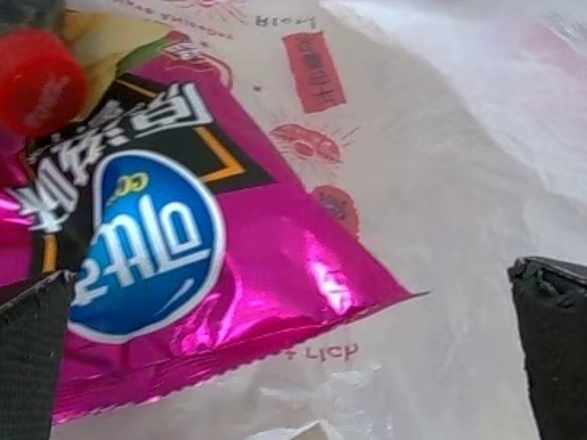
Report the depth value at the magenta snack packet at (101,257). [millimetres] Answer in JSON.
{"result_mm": 132}

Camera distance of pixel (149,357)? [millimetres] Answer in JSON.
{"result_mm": 127}

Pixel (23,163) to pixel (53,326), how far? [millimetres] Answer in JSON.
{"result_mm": 72}

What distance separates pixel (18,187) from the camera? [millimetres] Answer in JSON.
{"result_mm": 145}

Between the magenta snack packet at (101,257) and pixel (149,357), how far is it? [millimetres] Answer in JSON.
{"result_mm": 24}

